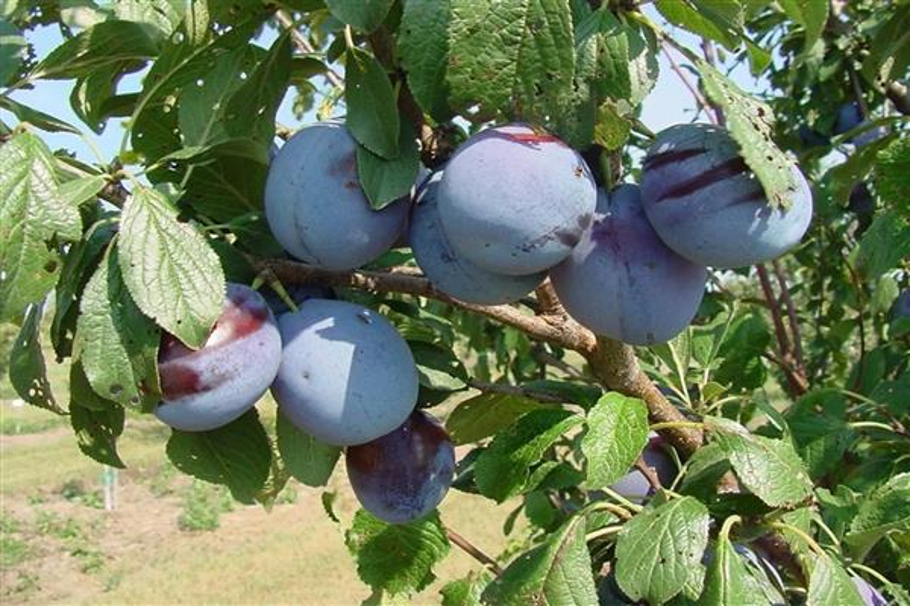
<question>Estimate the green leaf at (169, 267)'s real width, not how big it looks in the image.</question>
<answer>27 millimeters</answer>
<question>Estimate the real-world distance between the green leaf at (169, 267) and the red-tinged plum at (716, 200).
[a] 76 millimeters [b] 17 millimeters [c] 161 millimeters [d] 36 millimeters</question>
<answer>c</answer>
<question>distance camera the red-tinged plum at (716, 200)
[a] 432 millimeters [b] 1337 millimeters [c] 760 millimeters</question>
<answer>a</answer>
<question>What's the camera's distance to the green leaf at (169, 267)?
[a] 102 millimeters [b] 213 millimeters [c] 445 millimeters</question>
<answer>c</answer>
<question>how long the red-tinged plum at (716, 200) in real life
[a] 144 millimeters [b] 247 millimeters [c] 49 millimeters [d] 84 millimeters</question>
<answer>c</answer>
